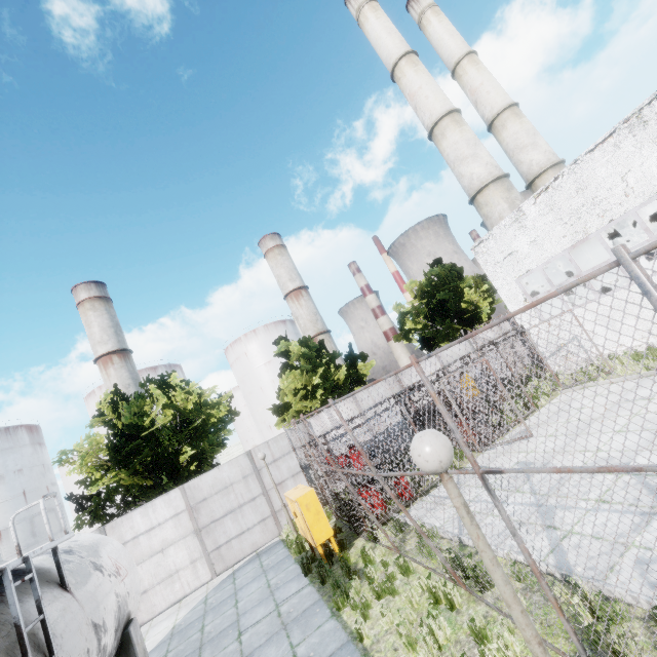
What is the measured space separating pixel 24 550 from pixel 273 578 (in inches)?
3964

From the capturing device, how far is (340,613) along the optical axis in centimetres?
696

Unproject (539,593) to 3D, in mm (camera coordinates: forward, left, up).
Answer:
(5039, -3236, -4071)

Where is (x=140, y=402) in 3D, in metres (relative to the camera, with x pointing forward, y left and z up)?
(16.48, 9.45, -3.73)

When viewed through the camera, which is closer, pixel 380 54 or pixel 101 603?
pixel 101 603

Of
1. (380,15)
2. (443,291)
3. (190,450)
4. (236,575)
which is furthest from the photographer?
(380,15)

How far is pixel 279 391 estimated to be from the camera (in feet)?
62.8

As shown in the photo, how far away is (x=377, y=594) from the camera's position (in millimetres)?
6727

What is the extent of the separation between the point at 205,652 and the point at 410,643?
237 inches

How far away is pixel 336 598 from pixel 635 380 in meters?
11.8

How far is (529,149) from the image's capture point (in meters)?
25.9

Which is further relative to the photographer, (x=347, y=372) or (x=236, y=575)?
(x=347, y=372)

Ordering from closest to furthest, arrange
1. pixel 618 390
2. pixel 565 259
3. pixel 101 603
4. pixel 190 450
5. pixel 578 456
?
pixel 101 603 → pixel 578 456 → pixel 618 390 → pixel 190 450 → pixel 565 259

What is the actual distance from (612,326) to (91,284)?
70.8 metres

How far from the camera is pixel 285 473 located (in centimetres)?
1477

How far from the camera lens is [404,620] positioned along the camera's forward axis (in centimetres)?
529

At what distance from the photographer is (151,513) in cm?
1295

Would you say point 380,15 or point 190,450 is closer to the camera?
point 190,450

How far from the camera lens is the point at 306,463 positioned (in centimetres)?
1519

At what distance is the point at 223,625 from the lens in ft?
29.2

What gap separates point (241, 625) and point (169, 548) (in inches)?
236

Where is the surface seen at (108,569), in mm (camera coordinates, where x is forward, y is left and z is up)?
(7109, 4766, -5210)

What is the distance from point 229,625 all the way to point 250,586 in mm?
1721
